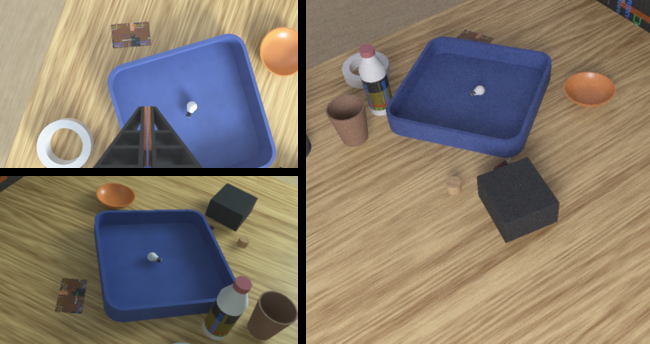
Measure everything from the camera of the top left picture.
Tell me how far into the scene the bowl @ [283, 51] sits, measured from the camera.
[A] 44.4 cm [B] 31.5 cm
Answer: [A]
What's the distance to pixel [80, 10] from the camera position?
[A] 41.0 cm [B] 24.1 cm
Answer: [A]
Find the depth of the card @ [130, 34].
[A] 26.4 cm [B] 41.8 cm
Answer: [B]
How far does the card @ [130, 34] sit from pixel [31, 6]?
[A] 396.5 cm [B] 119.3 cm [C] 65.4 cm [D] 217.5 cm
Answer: [B]
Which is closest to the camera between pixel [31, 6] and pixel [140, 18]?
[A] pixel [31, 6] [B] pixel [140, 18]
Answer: [B]
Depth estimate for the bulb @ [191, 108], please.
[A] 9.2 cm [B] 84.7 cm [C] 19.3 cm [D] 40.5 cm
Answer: [D]
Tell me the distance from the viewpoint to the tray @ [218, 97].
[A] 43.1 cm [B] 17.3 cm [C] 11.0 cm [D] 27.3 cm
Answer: [A]
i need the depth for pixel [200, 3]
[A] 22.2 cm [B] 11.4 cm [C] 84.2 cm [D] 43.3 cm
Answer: [D]
